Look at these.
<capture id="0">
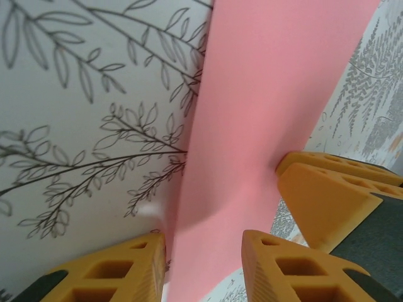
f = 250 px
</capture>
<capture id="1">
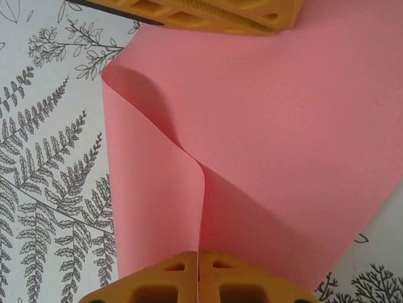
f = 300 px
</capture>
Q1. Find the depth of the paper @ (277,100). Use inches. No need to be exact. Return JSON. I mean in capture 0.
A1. {"result_in": 4}

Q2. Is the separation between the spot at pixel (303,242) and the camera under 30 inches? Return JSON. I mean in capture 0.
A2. {"result": true}

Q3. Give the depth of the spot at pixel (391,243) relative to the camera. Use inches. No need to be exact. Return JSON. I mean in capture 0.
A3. {"result_in": 4}

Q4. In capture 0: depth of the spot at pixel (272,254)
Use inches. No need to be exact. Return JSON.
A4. {"result_in": 3}

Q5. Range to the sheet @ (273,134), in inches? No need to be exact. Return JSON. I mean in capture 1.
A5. {"result_in": 4}

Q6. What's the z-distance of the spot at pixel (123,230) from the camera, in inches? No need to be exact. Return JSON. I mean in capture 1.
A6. {"result_in": 4}

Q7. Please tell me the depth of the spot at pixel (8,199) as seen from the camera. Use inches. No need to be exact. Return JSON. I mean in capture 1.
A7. {"result_in": 5}

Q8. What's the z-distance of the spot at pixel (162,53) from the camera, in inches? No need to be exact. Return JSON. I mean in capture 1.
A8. {"result_in": 4}

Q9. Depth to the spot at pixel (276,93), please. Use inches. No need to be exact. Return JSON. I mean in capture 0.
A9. {"result_in": 4}

